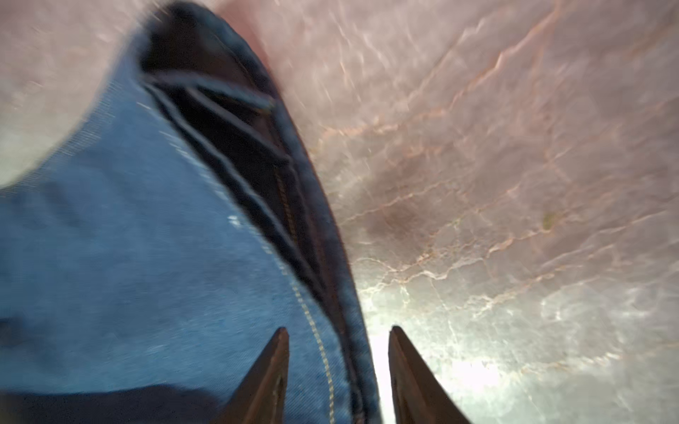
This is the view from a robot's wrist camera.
(1) Say whether the denim at pixel 163,257 is left of the gripper. Yes or no?
Solution: yes
(2) Compute the distance along the gripper's forward axis from the finger tips to the denim at pixel 163,257. No need to be exact.
Solution: roughly 7 cm
